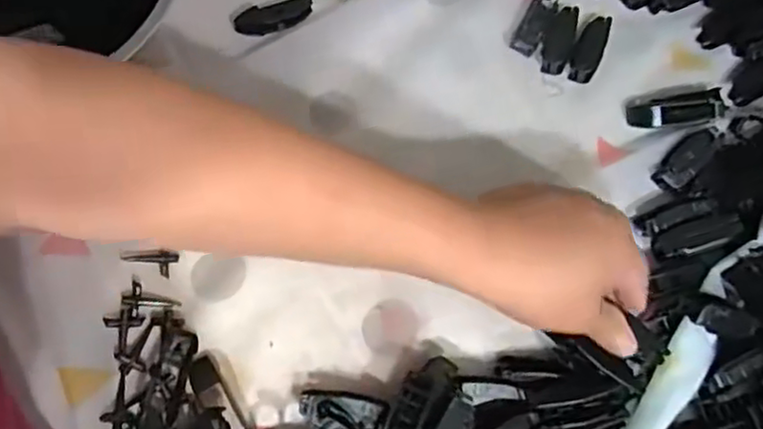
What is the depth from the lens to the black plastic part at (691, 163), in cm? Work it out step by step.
Opposite edges: (712, 129), (662, 190)
Physical size across the line of sight ~ 5.0 cm
Size in pixels = sqrt((712 - 662)**2 + (190 - 129)**2) = 79 px
Focal length ~ 640 px
Depth = focal length * physical size / size in pixels = 640 * 5.0 / 79 = 40.5 cm
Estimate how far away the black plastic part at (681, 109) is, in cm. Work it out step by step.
Opposite edges: (624, 115), (725, 101)
Physical size across the line of sight ~ 6.7 cm
Size in pixels = sqrt((725 - 624)**2 + (115 - 101)**2) = 102 px
Depth = focal length * physical size / size in pixels = 640 * 6.7 / 102 = 42.0 cm
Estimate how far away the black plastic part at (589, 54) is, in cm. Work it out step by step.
Opposite edges: (600, 16), (577, 83)
Physical size across the line of sight ~ 4.9 cm
Size in pixels = sqrt((600 - 577)**2 + (83 - 16)**2) = 71 px
Depth = focal length * physical size / size in pixels = 640 * 4.9 / 71 = 44.2 cm
